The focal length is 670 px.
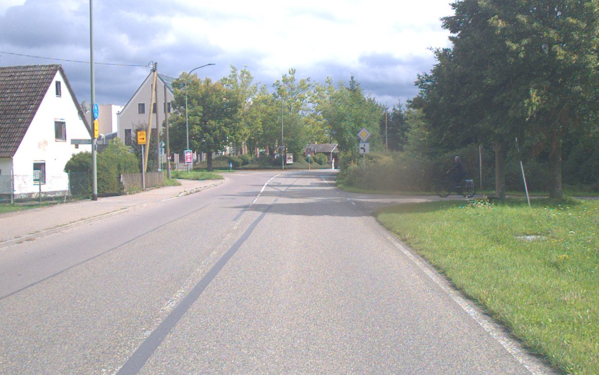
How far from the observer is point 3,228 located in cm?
1500

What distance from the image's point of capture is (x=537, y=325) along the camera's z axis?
239 inches

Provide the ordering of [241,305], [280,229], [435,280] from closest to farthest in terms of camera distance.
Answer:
[241,305] → [435,280] → [280,229]

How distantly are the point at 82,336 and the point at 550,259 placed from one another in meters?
6.90

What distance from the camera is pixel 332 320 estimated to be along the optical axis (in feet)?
22.0

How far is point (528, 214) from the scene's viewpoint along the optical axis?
16512 millimetres

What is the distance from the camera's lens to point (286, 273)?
9542 mm

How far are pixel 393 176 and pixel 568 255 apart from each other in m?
25.7

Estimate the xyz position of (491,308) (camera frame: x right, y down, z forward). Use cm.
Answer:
(202, 122, 705)

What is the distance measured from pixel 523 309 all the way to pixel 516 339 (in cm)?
71

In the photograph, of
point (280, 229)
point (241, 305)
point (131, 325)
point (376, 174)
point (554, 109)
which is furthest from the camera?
point (376, 174)

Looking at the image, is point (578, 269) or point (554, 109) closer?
point (578, 269)

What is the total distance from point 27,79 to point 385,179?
2180 centimetres

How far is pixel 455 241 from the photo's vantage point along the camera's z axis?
41.3ft

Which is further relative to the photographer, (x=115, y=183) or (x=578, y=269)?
(x=115, y=183)

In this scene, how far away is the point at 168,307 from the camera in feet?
24.4

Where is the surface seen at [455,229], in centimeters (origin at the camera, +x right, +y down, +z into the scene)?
(332, 85, 1424)

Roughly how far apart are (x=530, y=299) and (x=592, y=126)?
14651 mm

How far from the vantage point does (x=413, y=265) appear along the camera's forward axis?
33.7 feet

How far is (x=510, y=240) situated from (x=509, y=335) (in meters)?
6.53

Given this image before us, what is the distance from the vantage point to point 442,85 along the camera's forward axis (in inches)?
935

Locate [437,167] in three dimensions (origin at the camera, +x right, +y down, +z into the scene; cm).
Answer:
(723, -100, 3501)

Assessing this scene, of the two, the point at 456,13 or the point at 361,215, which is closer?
the point at 361,215
